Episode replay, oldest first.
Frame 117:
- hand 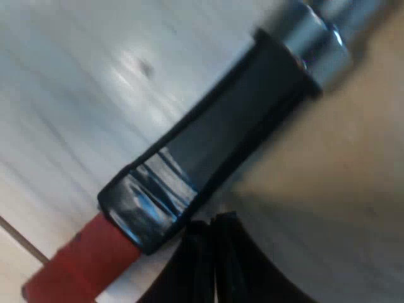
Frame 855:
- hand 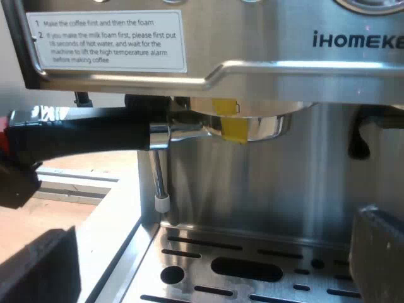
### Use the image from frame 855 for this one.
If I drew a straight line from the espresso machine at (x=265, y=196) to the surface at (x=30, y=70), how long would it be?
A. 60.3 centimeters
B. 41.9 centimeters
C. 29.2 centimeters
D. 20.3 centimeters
D. 20.3 centimeters

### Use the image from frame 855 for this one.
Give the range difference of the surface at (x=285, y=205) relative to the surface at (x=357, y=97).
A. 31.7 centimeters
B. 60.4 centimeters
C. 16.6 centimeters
C. 16.6 centimeters

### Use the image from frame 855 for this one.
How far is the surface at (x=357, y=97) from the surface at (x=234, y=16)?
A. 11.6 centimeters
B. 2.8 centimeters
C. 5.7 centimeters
C. 5.7 centimeters

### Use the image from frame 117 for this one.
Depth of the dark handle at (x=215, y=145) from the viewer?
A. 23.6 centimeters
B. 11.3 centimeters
B. 11.3 centimeters

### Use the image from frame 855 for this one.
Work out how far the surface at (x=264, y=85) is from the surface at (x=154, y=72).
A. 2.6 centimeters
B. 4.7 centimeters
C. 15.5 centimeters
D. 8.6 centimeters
B. 4.7 centimeters

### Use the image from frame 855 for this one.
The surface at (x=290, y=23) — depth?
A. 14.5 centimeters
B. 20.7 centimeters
A. 14.5 centimeters

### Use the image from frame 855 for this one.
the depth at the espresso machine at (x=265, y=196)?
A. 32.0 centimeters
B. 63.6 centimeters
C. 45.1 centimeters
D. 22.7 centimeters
A. 32.0 centimeters

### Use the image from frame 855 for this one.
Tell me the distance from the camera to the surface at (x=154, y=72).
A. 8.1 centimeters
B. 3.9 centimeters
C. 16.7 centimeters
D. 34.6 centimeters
C. 16.7 centimeters

